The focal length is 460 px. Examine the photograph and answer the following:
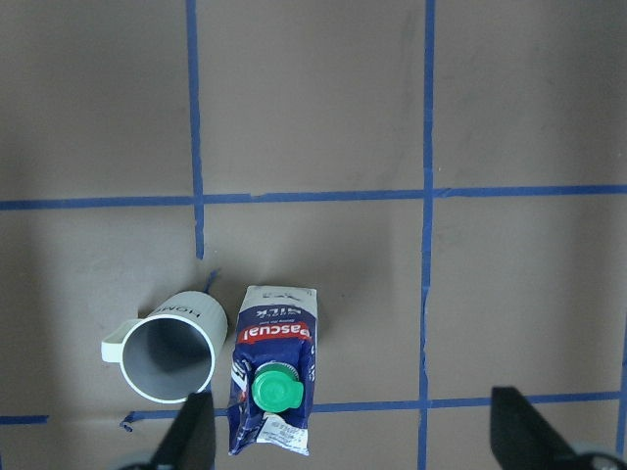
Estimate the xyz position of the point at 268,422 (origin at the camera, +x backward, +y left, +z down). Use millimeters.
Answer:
(-314, 32, 129)

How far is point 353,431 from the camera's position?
0.518 m

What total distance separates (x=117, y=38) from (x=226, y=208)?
0.657 feet

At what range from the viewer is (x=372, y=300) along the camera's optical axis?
50.0cm

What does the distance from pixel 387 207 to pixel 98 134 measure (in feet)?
1.014

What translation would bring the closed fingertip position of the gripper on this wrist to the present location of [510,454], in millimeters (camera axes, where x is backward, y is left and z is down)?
(31, -44, 5)

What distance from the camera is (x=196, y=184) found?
0.477 m

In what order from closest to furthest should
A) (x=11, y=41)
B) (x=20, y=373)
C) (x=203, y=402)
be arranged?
(x=203, y=402) → (x=11, y=41) → (x=20, y=373)

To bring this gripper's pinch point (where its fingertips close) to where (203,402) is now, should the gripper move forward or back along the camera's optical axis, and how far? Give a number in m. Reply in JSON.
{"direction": "back", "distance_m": 0.024}

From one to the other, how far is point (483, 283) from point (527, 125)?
175 millimetres

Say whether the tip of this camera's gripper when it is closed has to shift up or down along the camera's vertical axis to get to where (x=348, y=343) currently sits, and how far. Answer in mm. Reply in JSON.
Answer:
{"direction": "down", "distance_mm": 62}

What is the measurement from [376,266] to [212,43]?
287mm

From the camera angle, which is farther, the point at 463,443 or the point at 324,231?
the point at 463,443

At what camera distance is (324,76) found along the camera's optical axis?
1.535 feet

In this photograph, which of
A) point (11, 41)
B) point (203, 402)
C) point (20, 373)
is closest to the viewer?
point (203, 402)

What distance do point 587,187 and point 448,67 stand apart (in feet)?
0.659

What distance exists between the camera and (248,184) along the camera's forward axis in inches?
18.86

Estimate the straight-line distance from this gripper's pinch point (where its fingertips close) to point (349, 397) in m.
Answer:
0.375

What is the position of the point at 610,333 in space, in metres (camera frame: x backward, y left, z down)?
(-0.515, -0.335, 0.112)

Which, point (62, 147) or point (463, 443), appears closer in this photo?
point (62, 147)

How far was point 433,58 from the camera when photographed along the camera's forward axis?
0.469m

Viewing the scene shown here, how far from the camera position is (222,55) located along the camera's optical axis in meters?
0.461

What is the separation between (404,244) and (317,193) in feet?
0.356

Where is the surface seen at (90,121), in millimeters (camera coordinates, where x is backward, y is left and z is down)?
(-465, 230, -116)

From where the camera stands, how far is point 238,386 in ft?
1.100

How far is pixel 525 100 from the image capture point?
47.9 cm
